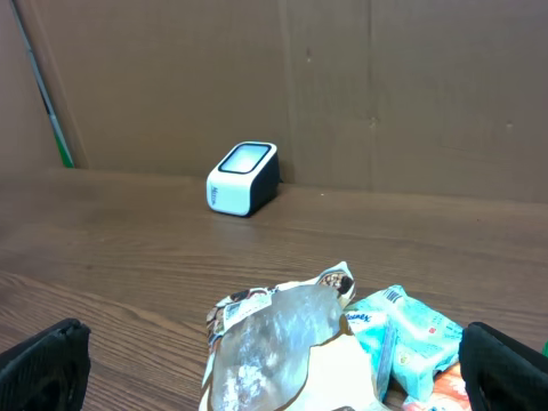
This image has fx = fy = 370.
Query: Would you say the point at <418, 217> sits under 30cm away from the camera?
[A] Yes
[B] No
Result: B
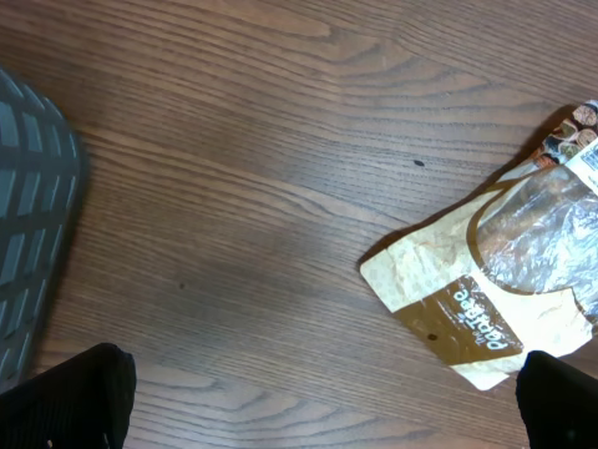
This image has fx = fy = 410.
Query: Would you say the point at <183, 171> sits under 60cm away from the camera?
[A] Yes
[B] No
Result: A
